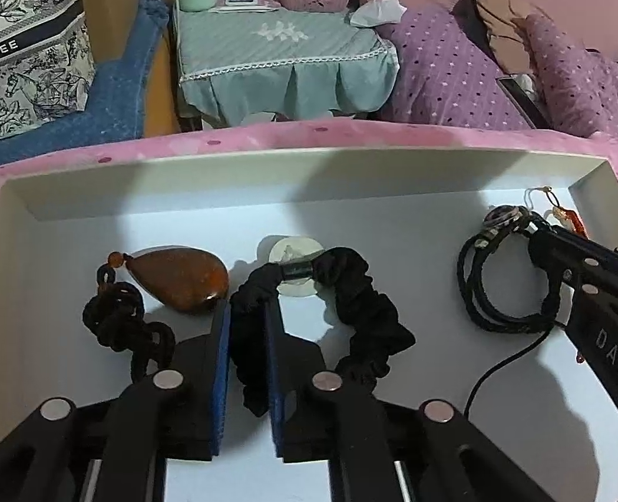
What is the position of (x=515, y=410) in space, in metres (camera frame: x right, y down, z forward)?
(0.097, 0.073, 0.136)

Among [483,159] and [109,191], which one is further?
[483,159]

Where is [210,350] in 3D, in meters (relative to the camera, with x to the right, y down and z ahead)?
(-0.024, 0.026, 0.087)

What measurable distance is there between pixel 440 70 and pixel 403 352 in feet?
2.24

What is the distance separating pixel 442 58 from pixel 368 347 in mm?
733

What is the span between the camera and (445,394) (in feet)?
0.44

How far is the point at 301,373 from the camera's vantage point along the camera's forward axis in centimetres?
8.3

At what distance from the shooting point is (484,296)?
0.480 ft

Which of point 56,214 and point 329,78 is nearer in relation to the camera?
point 56,214

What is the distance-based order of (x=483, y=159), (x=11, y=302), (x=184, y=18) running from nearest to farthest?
(x=11, y=302) < (x=483, y=159) < (x=184, y=18)

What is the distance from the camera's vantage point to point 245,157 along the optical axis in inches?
4.84

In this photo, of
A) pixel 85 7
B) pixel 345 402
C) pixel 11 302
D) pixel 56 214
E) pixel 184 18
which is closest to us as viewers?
pixel 345 402

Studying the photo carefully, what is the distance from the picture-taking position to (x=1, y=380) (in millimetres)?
88

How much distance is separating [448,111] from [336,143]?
0.56 metres

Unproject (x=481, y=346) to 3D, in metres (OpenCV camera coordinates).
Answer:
(0.077, 0.043, 0.145)

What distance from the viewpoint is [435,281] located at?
0.499 ft

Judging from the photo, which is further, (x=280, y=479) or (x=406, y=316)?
(x=406, y=316)

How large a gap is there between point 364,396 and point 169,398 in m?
0.04

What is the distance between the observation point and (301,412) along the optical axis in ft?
0.24

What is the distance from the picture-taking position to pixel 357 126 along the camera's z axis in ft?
0.58

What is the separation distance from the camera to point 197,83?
1.979 feet

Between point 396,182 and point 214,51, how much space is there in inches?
24.89

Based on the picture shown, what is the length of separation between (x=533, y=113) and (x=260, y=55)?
0.61m
